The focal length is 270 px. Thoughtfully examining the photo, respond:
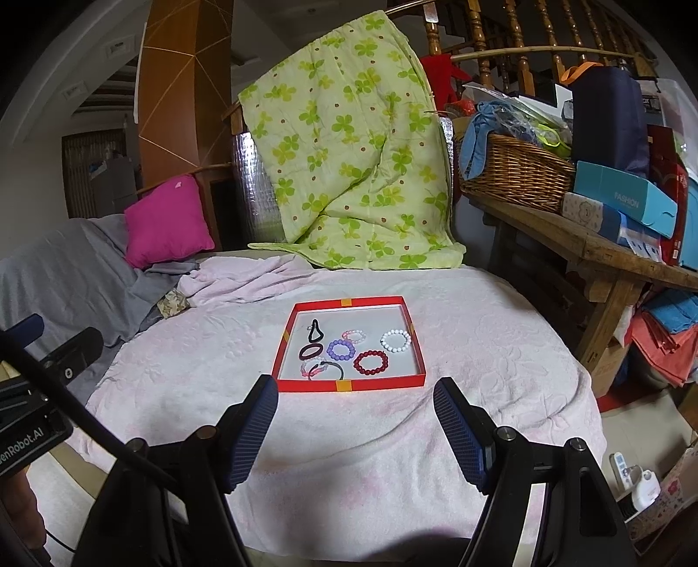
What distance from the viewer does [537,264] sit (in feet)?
2.898

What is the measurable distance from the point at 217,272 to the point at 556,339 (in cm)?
103.6

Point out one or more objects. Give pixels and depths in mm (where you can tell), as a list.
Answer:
- wicker basket (519, 179): 635 mm
- hair tie (311, 350)
- quilt (349, 153): 959 mm
- beaded bracelet (396, 340)
- shallow tray (349, 386): 434 mm
- pillow (168, 223): 813 mm

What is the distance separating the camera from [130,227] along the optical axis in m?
0.805

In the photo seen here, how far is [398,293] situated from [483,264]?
2.504 ft

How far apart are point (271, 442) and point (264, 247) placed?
2.574 feet

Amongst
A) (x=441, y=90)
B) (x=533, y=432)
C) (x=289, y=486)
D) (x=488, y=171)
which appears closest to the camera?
(x=289, y=486)

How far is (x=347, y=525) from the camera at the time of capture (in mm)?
251

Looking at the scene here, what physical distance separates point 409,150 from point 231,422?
45.64 inches

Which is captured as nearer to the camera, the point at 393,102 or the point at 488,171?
the point at 488,171

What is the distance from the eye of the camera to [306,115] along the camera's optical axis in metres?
0.926

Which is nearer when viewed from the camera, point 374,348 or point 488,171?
point 374,348

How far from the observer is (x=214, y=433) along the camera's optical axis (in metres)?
0.072

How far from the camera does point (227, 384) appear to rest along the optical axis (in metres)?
0.466

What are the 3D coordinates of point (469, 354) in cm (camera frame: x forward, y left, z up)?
(50.1, -23.4, -9.6)

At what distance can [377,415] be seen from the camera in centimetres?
39.5

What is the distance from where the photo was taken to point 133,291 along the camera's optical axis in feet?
2.252

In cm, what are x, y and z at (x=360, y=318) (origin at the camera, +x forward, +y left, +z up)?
(62.4, -1.7, -2.6)
